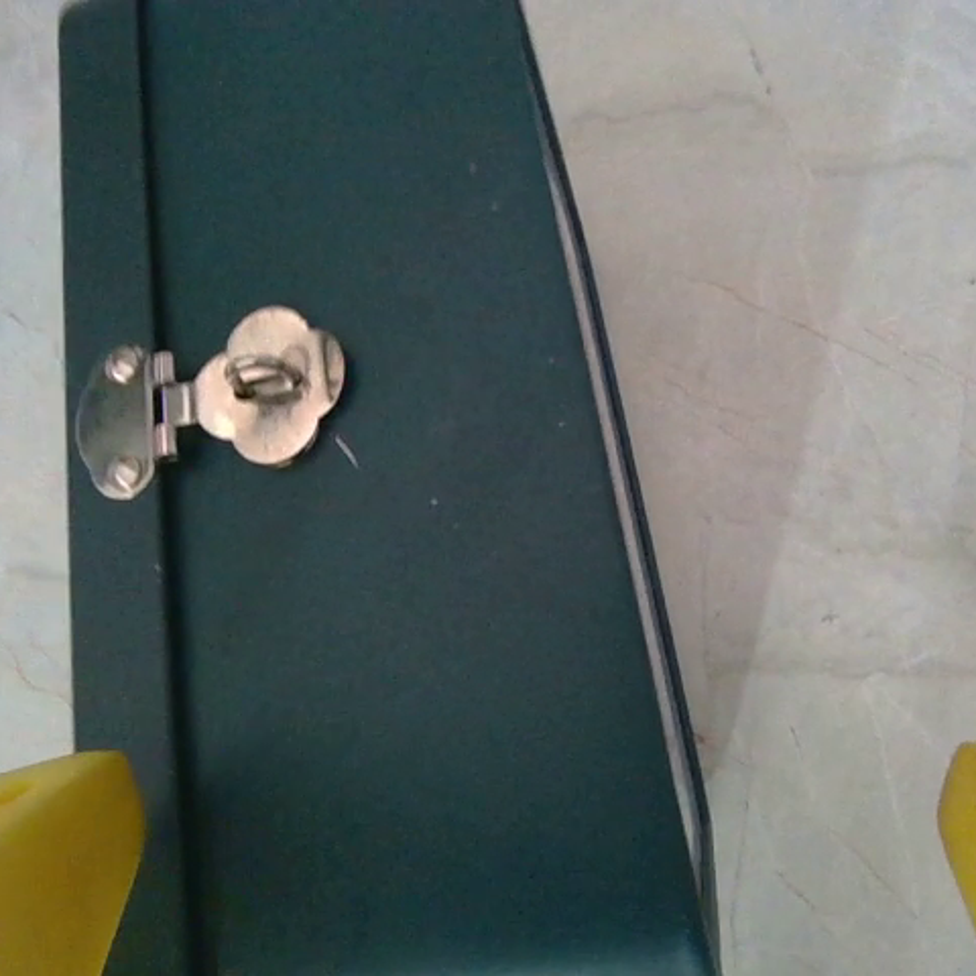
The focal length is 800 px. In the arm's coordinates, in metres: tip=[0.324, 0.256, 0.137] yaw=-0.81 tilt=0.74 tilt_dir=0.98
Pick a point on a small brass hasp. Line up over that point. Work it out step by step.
Small brass hasp: pixel (251, 397)
Going straight down, the gripper lands at: (539, 791)
Error right in the image ~ -0.037 m
Error up in the image ~ 0.049 m
Image right, in the arm's axes = (cos(yaw), sin(yaw)) = (cos(-0.81), sin(-0.81)) = (0.689, -0.724)
Image up, in the arm's axes = (-sin(yaw), cos(yaw)) = (0.724, 0.689)
Move = error right * image right + error up * image up = -0.037 * (0.689, -0.724) + 0.049 * (0.724, 0.689) = (0.010, 0.061) m
Goal = tip + move = (0.324, 0.256) + (0.010, 0.061) = (0.334, 0.317) m
Length of the move = sqrt(0.010**2 + 0.061**2) = 0.062 m
Lined up to begin with (within 0.02 m)? 0.062 >= 0.02, so no
